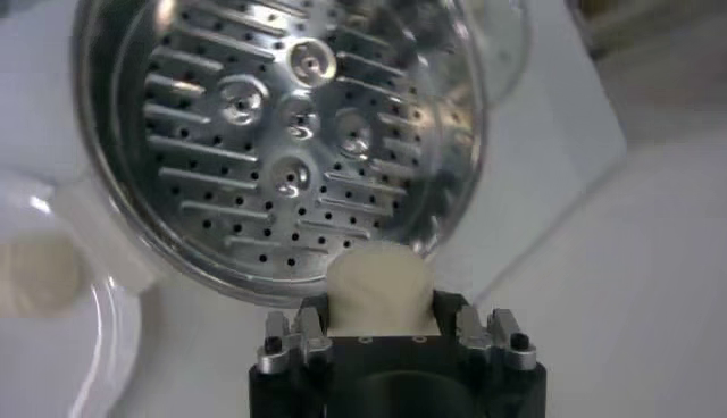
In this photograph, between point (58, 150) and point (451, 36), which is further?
point (58, 150)

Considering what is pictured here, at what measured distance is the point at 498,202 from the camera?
0.602 meters

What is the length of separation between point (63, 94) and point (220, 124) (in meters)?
0.218

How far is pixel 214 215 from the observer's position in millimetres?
309

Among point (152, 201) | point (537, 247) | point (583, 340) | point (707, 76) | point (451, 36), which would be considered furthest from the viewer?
point (707, 76)

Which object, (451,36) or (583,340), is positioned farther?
(583,340)

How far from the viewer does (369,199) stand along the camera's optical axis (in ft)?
1.177

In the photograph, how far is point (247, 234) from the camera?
1.045 feet

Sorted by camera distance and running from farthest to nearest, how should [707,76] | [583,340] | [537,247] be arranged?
[707,76] → [537,247] → [583,340]

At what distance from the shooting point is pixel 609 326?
0.421 meters

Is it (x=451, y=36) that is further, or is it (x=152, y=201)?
(x=451, y=36)

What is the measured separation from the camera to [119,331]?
393mm

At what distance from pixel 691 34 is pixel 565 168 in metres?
0.775

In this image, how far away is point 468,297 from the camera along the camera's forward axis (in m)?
0.583

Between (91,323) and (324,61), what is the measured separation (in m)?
0.360

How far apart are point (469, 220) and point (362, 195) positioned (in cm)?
28.0

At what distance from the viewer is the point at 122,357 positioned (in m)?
0.393

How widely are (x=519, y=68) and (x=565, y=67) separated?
0.114 m

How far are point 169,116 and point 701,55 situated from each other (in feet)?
3.812

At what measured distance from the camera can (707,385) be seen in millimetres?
340

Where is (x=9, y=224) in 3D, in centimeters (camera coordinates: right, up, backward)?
(-35.0, -0.8, -36.4)

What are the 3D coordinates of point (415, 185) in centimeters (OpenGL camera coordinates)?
(4.8, 3.0, -37.1)

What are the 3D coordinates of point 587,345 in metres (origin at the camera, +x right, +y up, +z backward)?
(0.249, -0.146, -0.418)
